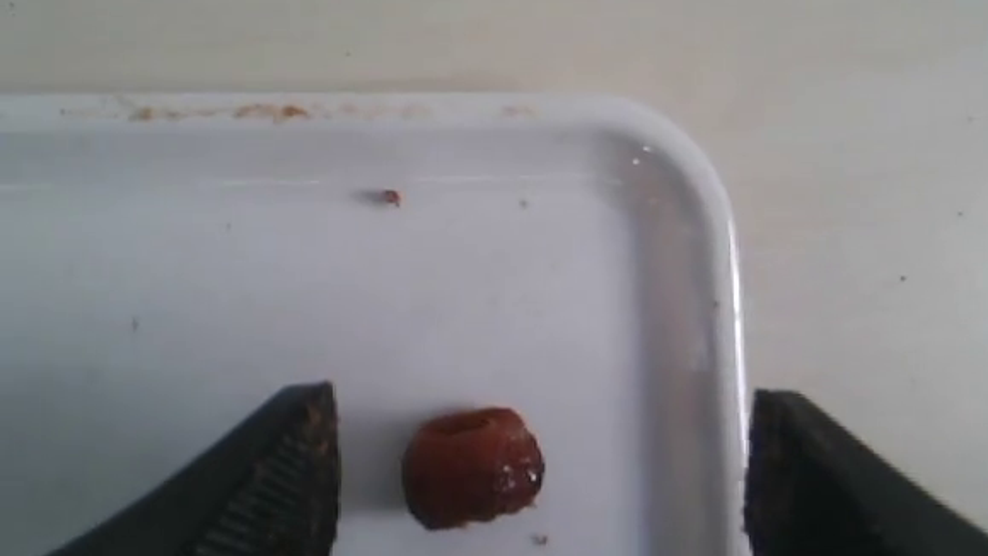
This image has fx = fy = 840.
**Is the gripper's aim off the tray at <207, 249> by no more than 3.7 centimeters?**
No

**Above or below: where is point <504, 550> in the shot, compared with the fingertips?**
Point <504, 550> appears below the fingertips in the shot.

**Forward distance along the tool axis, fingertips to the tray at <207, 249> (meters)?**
Along the gripper's pointing direction, the tray at <207, 249> lies ahead of the fingertips by 0.047 meters.

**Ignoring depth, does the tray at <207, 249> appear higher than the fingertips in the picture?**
Yes.

